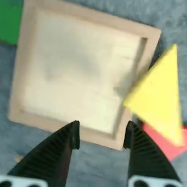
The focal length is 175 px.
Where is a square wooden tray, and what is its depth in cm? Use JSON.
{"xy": [80, 74], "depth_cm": 17.2}
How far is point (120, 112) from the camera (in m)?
0.176
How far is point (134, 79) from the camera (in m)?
0.162
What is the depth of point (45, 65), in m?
0.173
